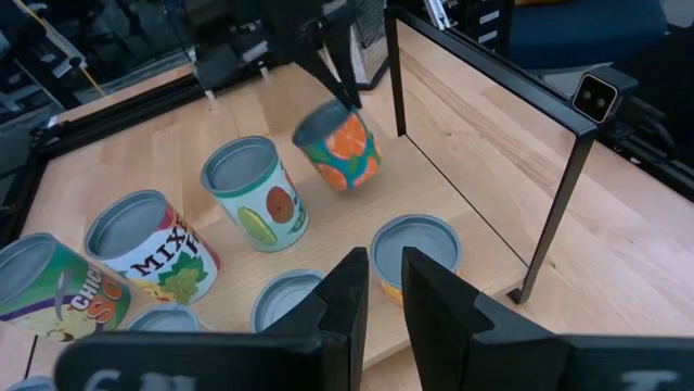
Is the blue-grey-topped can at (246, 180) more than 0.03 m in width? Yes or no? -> yes
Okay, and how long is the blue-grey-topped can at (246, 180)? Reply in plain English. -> The physical length of the blue-grey-topped can at (246, 180) comes to roughly 0.102 m.
